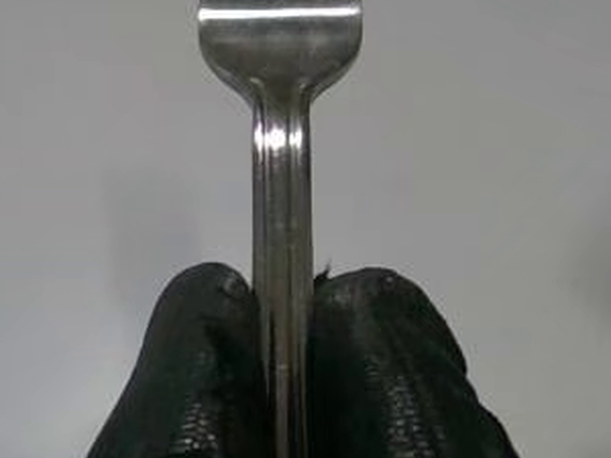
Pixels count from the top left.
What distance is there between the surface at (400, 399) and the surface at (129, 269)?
about 17.9 cm
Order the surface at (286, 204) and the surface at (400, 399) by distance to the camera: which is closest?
the surface at (400, 399)
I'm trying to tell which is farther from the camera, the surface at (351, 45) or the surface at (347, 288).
the surface at (351, 45)
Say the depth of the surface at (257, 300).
about 9.0 cm
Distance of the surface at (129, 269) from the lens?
about 23.9 cm
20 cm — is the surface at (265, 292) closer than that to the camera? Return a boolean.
true
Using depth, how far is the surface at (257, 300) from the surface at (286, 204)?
about 1.4 cm
